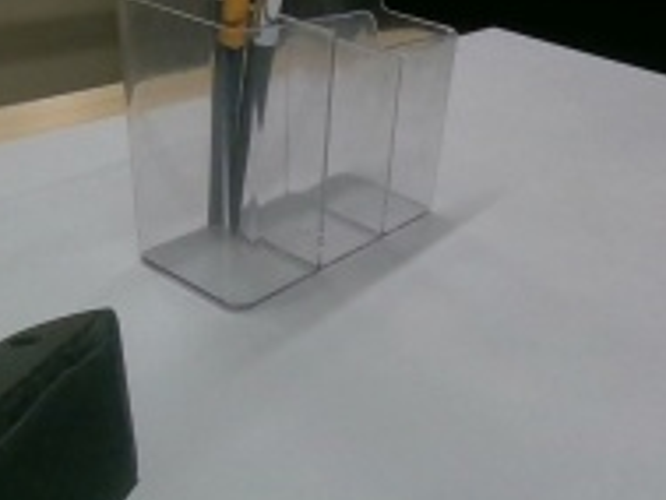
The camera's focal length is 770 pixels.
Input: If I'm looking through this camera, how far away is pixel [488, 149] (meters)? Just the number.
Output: 0.440
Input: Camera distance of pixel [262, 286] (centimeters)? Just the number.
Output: 28.3
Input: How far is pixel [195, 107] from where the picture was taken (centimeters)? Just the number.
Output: 25.5
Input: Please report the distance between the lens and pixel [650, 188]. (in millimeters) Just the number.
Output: 410
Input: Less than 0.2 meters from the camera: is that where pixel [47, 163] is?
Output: No
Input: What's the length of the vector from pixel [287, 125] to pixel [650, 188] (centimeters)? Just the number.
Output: 24.3
